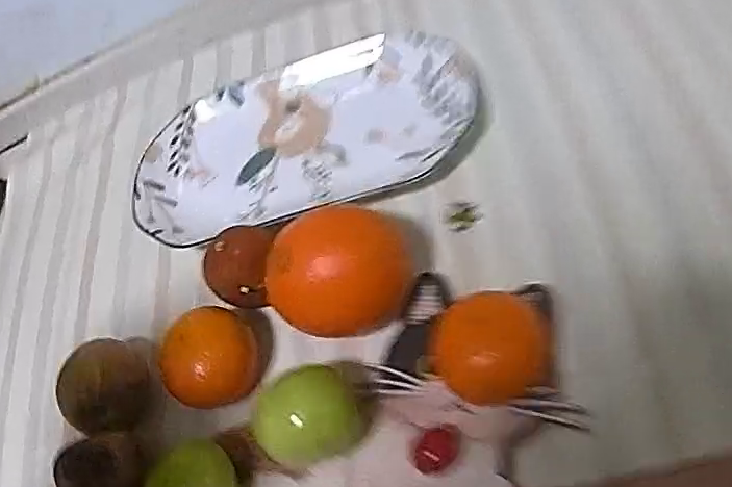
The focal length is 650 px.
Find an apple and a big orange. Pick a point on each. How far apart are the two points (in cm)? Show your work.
Apple: at (307, 418), depth ~ 34.7 cm
Big orange: at (491, 348), depth ~ 33.2 cm
Offset across the image ~ 10.4 cm
Depth offset = 34.7 - 33.2 = 1.5 cm
Straight-line distance = sqrt(offset across the image**2 + depth offset**2) = sqrt(10.4**2 + 1.5**2) = 10.5 cm
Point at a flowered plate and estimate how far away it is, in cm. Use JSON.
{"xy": [353, 123], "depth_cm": 47.5}
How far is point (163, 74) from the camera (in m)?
0.599
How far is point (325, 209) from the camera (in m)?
0.375
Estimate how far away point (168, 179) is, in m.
0.503
